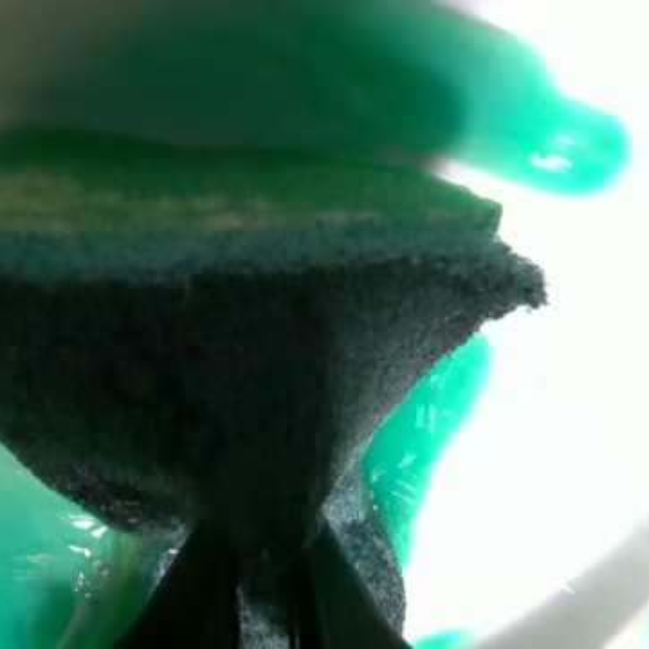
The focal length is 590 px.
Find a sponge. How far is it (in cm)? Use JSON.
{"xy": [219, 298], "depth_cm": 7.7}
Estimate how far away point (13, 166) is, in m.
0.072
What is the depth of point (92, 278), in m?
0.075
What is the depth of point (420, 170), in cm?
8.9
